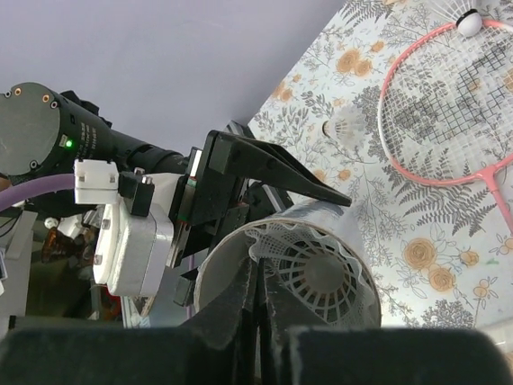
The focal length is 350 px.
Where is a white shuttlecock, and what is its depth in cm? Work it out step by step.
Pixel: (344, 128)
Endpoints: (337, 141), (357, 107)
Span in pixels = √((357 - 337)² + (141 - 107)²) = 39 px
Physical span ≈ 6.1 cm
Distance from the camera = focal length × physical span / span in pixels = 350 × 6.1 / 39 = 54.7 cm
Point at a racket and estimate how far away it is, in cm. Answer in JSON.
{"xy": [462, 103], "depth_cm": 44.8}
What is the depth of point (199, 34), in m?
0.658
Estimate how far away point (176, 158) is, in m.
0.262
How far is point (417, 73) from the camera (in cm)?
50.9
